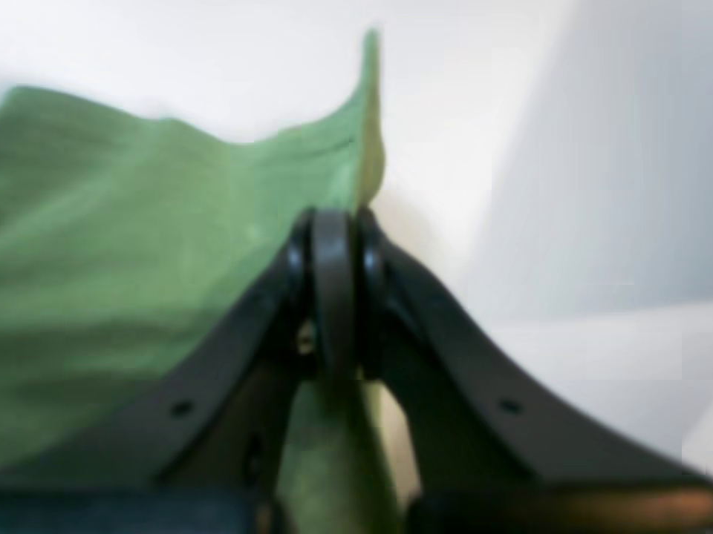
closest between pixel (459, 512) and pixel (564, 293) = pixel (459, 512)
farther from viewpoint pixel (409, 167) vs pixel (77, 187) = pixel (409, 167)
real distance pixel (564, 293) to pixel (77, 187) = 195 mm
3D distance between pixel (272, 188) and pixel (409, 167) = 58 mm
